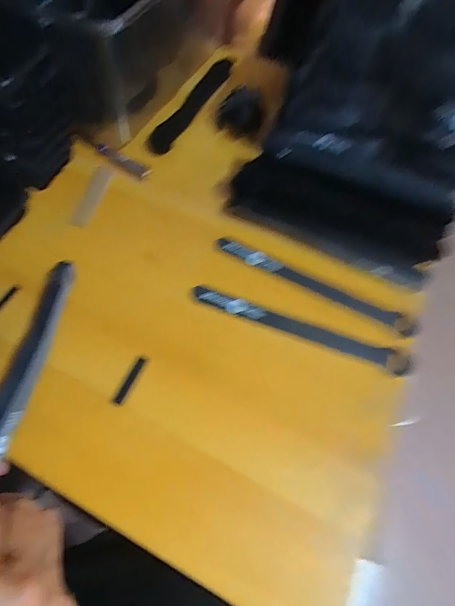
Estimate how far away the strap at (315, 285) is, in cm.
34.6
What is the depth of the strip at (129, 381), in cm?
29.8
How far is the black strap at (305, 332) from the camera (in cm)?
32.3
